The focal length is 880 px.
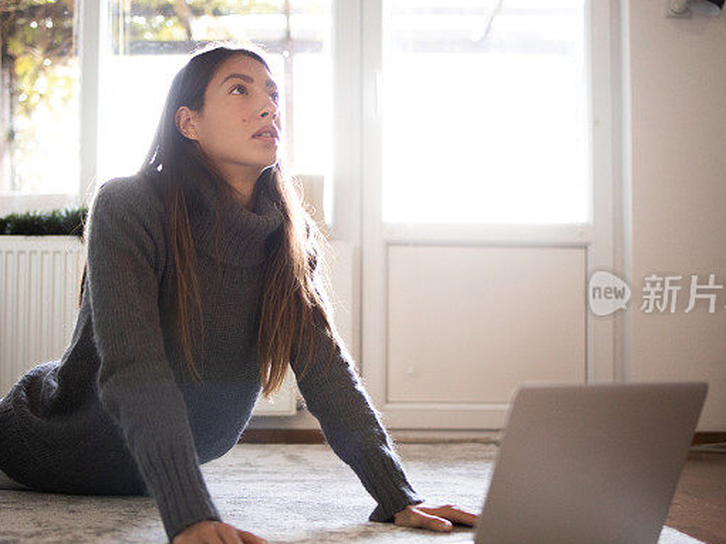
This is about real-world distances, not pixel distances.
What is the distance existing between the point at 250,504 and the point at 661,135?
213 cm

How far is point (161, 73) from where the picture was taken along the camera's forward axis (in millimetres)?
3190

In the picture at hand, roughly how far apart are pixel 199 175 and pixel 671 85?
2.17 m

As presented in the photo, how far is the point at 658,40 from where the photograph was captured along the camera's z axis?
10.1 feet

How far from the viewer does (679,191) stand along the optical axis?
9.99ft

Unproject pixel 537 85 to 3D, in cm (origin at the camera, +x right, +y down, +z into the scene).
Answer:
(63, -67, 322)

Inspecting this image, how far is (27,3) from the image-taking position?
10.6 ft

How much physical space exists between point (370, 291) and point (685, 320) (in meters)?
1.07

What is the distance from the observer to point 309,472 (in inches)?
80.5

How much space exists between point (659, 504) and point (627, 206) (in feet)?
7.15

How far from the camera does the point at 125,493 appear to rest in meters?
1.60

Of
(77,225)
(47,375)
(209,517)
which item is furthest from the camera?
(77,225)

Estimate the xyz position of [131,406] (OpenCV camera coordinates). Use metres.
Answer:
(-0.30, 0.17, 1.12)

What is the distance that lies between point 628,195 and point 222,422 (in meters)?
2.04

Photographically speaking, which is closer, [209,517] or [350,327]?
[209,517]

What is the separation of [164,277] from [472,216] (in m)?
1.96

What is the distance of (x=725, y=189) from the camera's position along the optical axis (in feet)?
10.00

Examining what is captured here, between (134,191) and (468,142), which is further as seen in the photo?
(468,142)

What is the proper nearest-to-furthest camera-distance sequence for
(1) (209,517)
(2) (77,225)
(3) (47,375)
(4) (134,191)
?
1. (1) (209,517)
2. (4) (134,191)
3. (3) (47,375)
4. (2) (77,225)

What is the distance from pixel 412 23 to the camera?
3.16 metres

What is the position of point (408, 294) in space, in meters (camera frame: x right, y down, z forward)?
(0.16, 0.08, 3.07)

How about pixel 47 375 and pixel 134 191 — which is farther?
pixel 47 375

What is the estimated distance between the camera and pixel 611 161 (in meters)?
3.16
